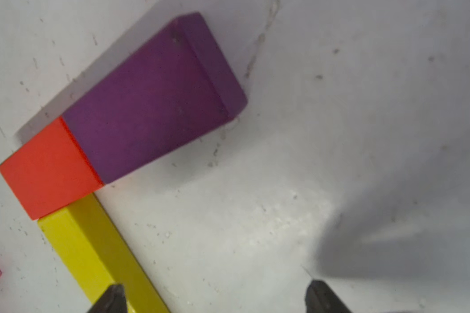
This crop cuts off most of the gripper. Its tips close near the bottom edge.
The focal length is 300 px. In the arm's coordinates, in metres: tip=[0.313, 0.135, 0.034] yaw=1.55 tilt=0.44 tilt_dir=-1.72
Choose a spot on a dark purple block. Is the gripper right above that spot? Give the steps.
Dark purple block: at (153, 99)
Where the gripper would land: (240, 250)
Offset right in the image: about -0.023 m
Offset up in the image: about 0.058 m
Image right, in the arm's axes = (cos(yaw), sin(yaw)) = (cos(1.55), sin(1.55)) = (0.021, 1.000)
Image up, in the arm's axes = (-sin(yaw), cos(yaw)) = (-1.000, 0.021)
Move = offset right * image right + offset up * image up = -0.023 * (0.021, 1.000) + 0.058 * (-1.000, 0.021) = (-0.058, -0.022) m
Target = tip + move = (0.313, 0.135) + (-0.058, -0.022) = (0.255, 0.113) m
Distance to move = sqrt((-0.058)^2 + (-0.022)^2) = 0.062 m
Lined up (within 0.02 m)? 0.062 >= 0.02, so no
